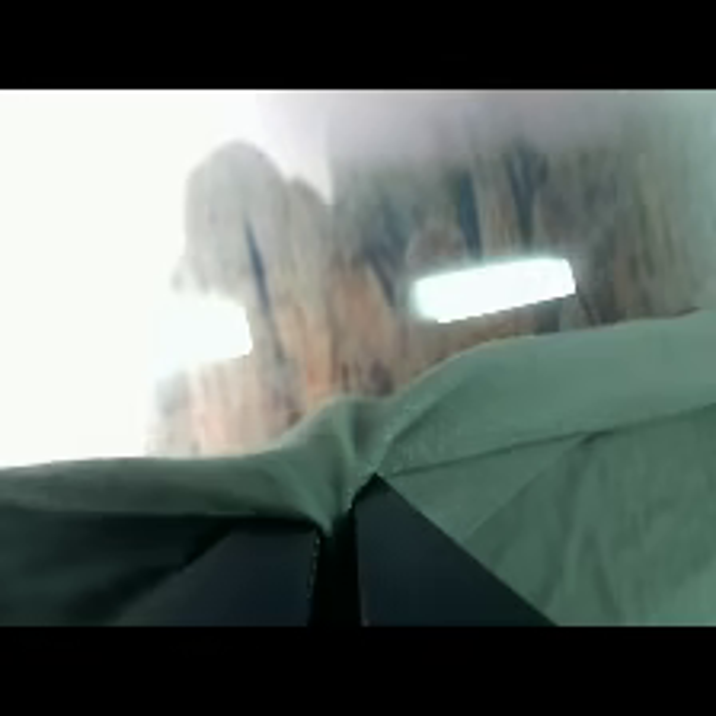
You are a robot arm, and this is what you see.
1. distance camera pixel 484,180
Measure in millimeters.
464
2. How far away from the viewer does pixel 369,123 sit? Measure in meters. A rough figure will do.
0.41
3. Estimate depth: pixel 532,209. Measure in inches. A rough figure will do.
19
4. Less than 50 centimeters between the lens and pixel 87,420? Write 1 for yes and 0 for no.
1
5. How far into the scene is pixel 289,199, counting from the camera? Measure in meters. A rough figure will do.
0.37
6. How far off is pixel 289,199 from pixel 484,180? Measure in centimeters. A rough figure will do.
15
